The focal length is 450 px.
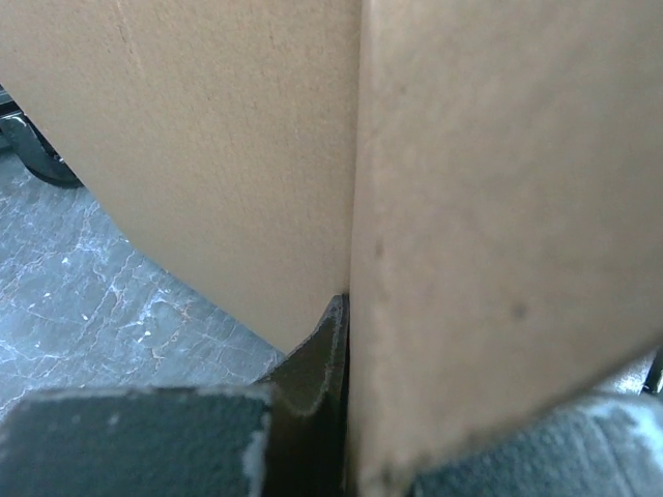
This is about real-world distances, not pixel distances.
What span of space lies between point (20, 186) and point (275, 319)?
25.1 cm

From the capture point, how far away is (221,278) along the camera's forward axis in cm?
23.3

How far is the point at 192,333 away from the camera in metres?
0.300

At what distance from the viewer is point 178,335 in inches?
11.76

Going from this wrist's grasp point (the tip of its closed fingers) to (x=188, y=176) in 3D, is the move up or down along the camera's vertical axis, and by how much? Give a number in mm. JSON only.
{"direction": "up", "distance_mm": 45}

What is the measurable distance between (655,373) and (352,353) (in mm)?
311

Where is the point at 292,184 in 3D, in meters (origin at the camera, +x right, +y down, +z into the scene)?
(-0.010, -0.017, 0.119)

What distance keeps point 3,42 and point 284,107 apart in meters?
0.155

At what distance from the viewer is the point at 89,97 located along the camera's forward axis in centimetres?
17.0

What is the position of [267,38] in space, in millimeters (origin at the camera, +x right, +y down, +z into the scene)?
(-12, -41, 87)

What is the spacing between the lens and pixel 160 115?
143 millimetres

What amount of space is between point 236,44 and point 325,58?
0.024 m

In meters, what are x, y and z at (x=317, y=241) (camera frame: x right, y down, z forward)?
(-0.004, -0.002, 0.134)

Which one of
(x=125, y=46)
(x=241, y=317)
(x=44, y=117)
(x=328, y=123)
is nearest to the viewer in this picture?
(x=328, y=123)

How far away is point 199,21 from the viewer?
0.320ft

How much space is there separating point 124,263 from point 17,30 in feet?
0.588

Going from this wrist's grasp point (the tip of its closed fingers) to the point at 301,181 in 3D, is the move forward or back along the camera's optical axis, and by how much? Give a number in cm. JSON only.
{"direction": "back", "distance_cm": 3.4}

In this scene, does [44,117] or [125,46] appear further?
[44,117]

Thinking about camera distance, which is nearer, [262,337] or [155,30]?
[155,30]

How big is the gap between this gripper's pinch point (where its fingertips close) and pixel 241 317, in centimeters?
14.0

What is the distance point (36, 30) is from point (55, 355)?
20.5cm

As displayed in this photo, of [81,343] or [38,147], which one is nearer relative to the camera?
[81,343]

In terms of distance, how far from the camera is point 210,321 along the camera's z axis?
0.304 meters

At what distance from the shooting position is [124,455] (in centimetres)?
3.1

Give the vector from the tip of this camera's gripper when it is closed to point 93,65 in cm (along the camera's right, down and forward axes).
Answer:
(-8.5, -7.9, 0.1)

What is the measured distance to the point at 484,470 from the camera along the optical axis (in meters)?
0.029

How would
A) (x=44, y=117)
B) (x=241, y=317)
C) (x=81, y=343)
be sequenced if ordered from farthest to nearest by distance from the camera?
1. (x=81, y=343)
2. (x=241, y=317)
3. (x=44, y=117)
